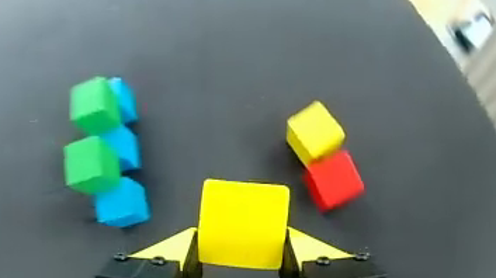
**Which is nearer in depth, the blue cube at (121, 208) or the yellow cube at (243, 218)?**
yellow cube

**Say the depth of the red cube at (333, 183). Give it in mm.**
189

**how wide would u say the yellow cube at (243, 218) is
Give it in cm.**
3.2

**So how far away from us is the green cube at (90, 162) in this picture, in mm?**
180

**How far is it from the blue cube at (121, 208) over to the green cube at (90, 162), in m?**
0.041

